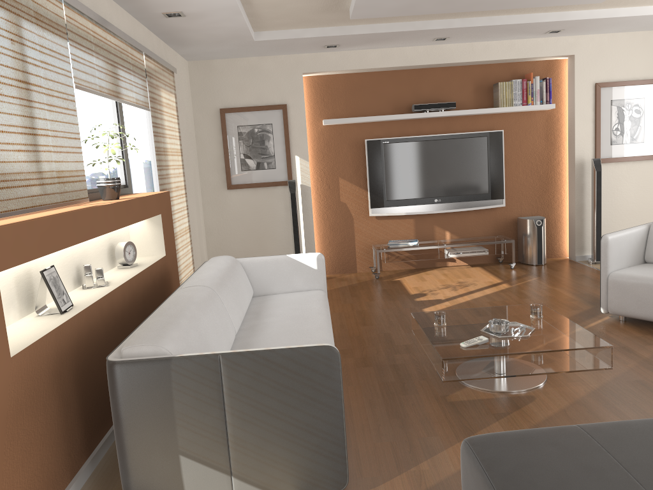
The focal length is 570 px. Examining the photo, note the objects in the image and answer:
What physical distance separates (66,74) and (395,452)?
2492 mm

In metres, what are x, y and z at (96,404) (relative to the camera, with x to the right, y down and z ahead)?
(-1.13, 0.79, 2.79)

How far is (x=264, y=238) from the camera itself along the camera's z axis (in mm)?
6419

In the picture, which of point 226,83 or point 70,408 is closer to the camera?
point 70,408

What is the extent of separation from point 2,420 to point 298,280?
2.56 meters

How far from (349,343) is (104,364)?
184 cm

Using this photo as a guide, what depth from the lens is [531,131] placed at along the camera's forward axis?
658 centimetres

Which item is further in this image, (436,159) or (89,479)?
(436,159)

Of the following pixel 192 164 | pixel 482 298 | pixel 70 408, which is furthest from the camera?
pixel 192 164

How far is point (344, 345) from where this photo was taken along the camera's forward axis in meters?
4.17

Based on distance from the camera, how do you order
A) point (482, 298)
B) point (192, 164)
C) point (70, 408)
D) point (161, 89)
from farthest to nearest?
point (192, 164)
point (482, 298)
point (161, 89)
point (70, 408)

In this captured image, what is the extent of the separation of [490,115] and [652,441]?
5173 millimetres

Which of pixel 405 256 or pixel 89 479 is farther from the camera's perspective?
pixel 405 256

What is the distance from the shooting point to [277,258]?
14.2ft

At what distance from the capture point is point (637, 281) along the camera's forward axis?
4061mm

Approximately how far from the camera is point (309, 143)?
652cm

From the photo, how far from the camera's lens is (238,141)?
6241 millimetres

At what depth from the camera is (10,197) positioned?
7.49 feet

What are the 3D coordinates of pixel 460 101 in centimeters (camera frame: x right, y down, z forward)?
(154, -165, 650)

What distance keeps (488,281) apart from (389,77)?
8.32ft

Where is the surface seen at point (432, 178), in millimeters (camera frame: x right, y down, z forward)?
(1227, -762, 6533)

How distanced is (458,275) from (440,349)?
128 inches

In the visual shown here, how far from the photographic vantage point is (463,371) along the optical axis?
10.0 ft
